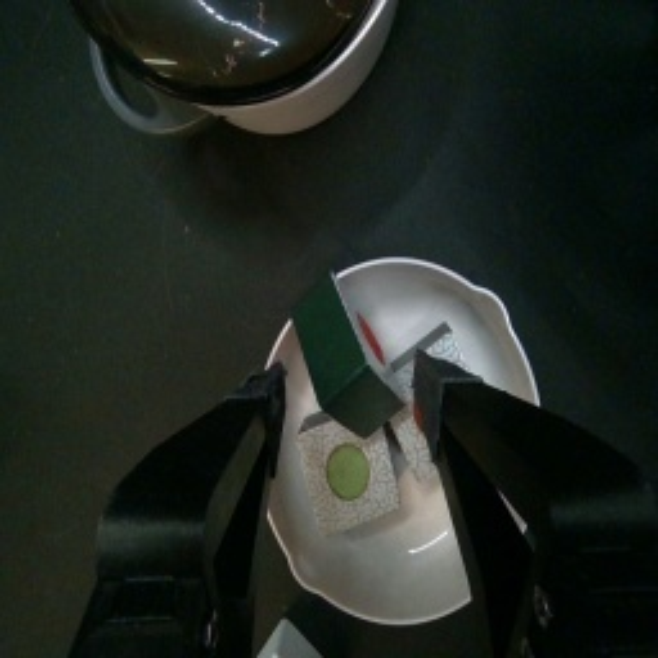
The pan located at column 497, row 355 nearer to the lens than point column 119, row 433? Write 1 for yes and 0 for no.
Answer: 1
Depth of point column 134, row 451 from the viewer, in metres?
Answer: ~0.197 metres
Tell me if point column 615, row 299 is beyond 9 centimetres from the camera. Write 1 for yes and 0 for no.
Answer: 1
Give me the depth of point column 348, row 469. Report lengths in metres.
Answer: ~0.160 metres
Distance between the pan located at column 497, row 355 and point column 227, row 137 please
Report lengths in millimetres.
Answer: ~139 millimetres
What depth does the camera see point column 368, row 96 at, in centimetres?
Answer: ~17.6 centimetres
